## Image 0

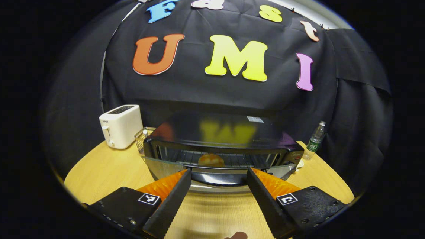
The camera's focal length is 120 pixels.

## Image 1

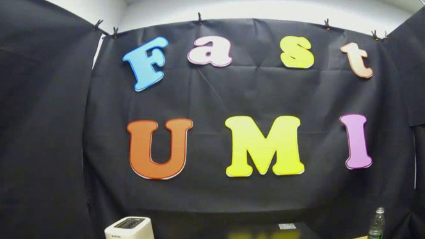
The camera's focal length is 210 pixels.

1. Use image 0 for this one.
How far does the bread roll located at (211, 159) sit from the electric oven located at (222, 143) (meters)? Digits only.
0.102
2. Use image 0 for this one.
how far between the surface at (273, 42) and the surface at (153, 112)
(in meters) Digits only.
0.823
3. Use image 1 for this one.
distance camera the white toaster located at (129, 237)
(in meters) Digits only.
0.469
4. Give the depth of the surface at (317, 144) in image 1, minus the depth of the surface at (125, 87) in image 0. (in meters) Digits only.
0.282
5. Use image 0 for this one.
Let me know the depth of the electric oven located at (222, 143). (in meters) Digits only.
0.193
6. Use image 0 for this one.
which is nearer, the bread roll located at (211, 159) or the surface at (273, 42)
bread roll located at (211, 159)
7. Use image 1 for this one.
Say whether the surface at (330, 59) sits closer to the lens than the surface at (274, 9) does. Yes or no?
Yes.
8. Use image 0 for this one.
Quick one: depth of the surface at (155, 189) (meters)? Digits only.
0.082
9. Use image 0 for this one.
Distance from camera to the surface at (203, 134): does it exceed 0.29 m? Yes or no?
No.
